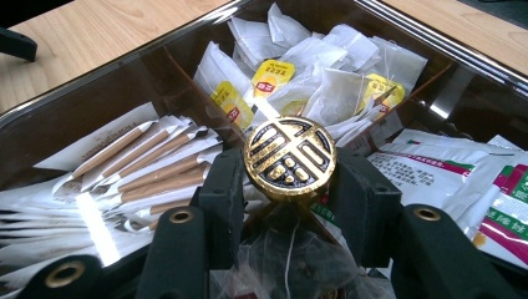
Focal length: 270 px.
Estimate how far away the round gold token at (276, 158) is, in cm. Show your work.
True size ≈ 3.0 cm
Edges: (244, 158), (335, 158)
Size in the image = 335 - 244 = 91 px
Depth = focal length × true size / size in the image = 270 × 3.0 / 91 = 8.9 cm
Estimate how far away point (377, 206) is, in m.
0.07
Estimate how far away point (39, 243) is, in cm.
11.6
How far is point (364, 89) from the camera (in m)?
0.15
